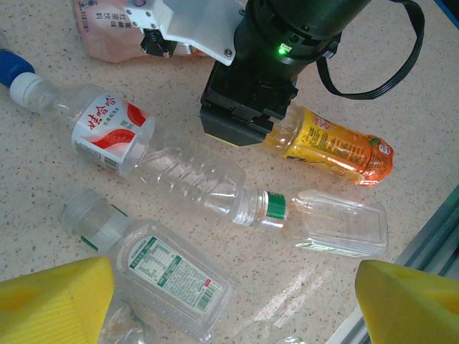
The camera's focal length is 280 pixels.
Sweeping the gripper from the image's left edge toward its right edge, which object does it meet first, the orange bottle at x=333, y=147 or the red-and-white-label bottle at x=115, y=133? The red-and-white-label bottle.
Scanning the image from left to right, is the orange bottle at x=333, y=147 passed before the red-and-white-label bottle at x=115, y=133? No.
